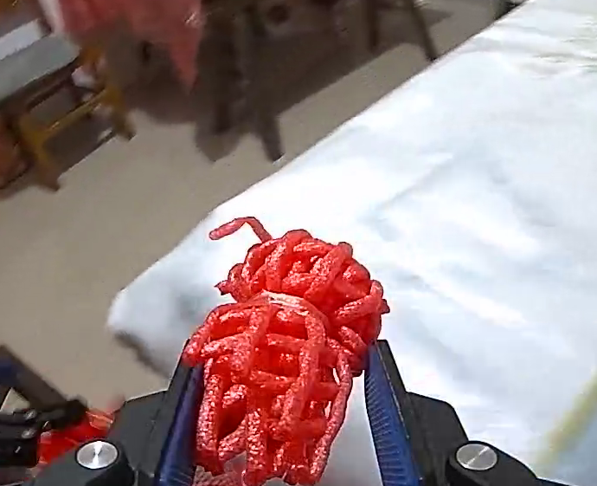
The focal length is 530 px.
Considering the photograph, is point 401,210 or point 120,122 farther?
point 120,122

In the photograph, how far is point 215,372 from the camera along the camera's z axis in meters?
0.11

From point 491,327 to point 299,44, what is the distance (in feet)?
7.20

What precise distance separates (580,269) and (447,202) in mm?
73

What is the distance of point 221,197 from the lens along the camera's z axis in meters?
1.50

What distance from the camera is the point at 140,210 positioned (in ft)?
5.03

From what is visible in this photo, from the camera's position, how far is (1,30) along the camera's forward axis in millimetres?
1684

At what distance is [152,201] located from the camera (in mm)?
1564

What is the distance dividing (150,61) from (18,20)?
23.90 inches

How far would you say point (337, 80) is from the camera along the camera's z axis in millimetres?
1891

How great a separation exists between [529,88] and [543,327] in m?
0.19

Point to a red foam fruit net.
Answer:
(287, 352)

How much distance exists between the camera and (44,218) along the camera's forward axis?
5.336ft

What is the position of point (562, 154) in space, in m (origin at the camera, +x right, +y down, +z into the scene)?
(0.141, -0.046, 0.255)

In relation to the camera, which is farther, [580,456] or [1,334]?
[1,334]

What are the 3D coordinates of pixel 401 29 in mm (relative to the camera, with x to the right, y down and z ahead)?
(446, -917, 2130)

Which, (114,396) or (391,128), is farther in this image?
(114,396)

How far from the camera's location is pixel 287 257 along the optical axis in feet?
0.41
